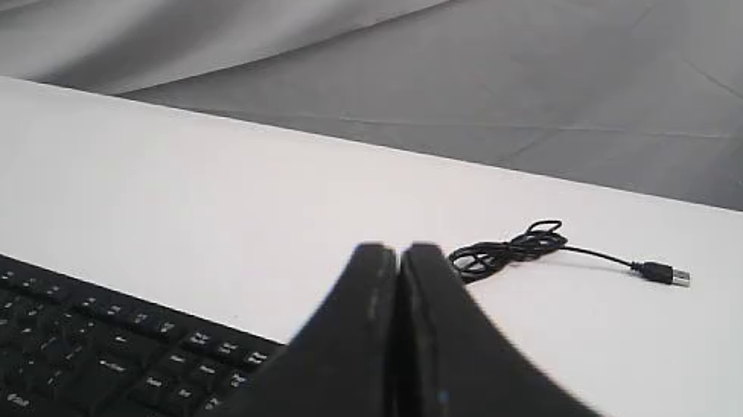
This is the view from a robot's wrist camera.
How far from the camera would you say the keyboard @ (41, 373) is? Reply in plain English.
Depth: 39.0 cm.
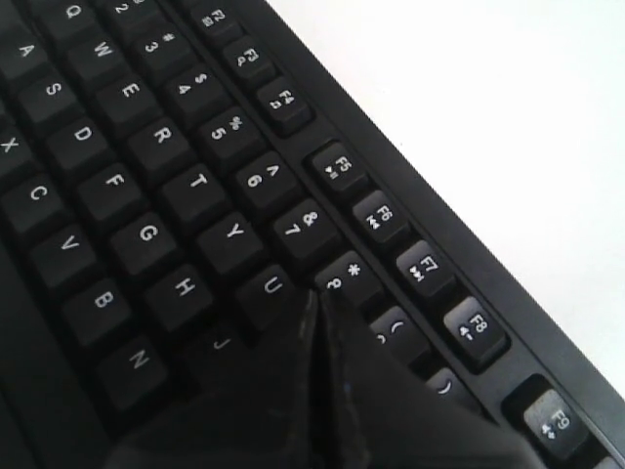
How far from the camera would you say the keyboard @ (191, 173) is? Reply in plain English.
Depth: 13.8 cm.
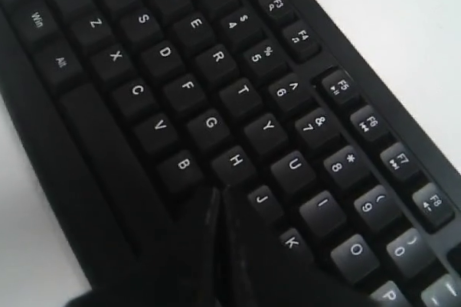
How far from the camera would you say the keyboard @ (155, 78) is? Reply in plain English.
Depth: 15.9 cm.
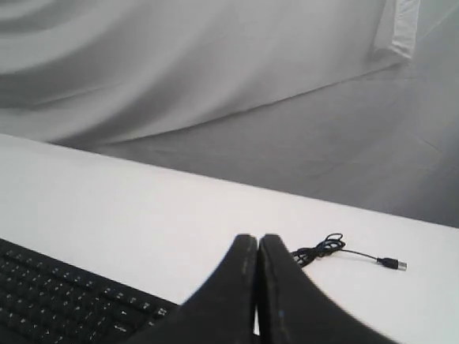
How far from the camera would you say the keyboard @ (64, 313) is? Reply in plain English.
Depth: 43.8 cm.
